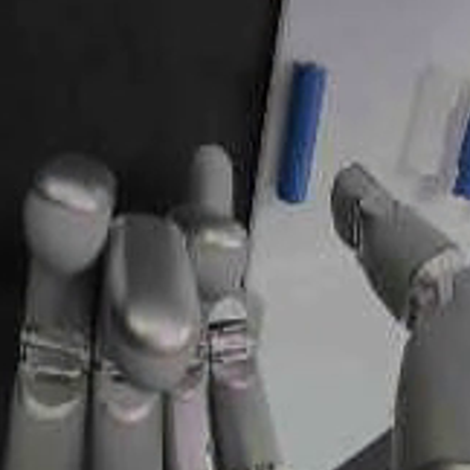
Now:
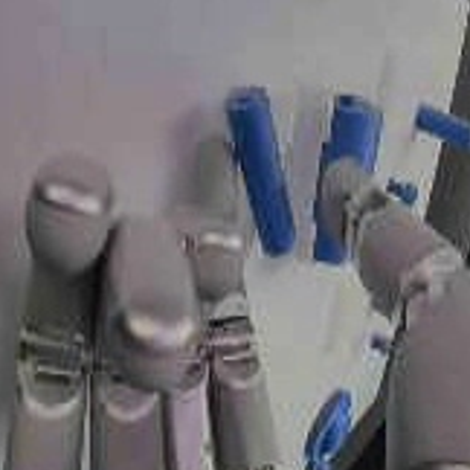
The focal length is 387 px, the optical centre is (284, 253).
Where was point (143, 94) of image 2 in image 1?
[392, 42]
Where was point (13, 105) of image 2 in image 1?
[342, 18]
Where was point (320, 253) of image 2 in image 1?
[459, 183]
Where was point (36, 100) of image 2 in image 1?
[351, 21]
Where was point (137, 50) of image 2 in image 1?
[394, 17]
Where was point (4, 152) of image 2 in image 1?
[332, 40]
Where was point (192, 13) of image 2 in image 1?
[419, 7]
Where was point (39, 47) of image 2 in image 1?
out of view
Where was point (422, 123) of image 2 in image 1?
out of view
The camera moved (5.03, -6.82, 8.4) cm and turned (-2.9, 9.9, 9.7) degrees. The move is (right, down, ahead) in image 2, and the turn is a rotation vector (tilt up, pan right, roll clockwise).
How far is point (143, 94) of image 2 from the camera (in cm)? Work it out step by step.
In image 1: (392, 42)
Lens distortion: too large to triangulate
Depth ≈ 10.9 cm
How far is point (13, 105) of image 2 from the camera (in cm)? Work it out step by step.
In image 1: (342, 18)
Lens distortion: too large to triangulate
Depth ≈ 8.1 cm
